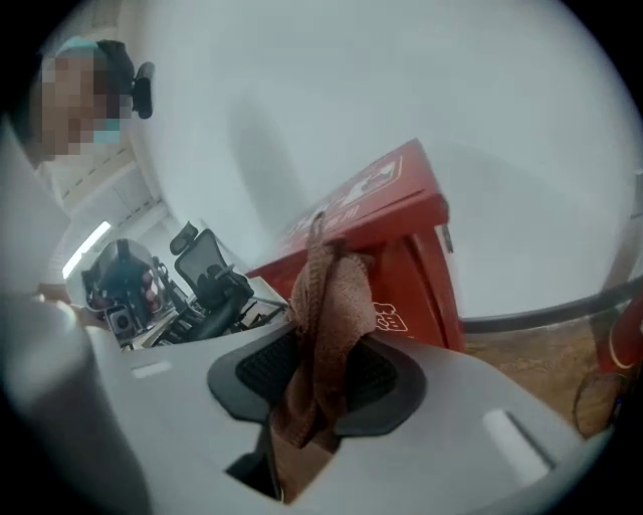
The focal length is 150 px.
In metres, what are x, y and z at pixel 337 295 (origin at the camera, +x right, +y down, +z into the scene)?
(0.009, 0.024, 0.088)

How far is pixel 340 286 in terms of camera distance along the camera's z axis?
89mm

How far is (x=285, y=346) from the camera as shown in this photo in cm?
8.2

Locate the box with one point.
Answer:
[392, 231]

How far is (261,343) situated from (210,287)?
1.199 m

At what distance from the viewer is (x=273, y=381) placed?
0.071 m

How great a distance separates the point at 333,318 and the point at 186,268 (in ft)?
4.506

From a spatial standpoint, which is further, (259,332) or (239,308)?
(239,308)

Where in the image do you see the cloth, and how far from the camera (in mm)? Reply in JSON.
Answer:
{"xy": [323, 303], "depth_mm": 90}

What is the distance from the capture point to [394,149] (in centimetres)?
18.9

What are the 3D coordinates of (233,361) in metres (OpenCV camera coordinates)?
(-0.037, 0.045, 0.051)

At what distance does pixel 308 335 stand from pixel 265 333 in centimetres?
2.7

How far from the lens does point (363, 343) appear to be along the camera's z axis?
73 millimetres

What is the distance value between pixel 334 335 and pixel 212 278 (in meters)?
1.185

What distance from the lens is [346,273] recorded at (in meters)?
0.094

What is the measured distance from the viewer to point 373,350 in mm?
66

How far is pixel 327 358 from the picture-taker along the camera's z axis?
0.263 feet
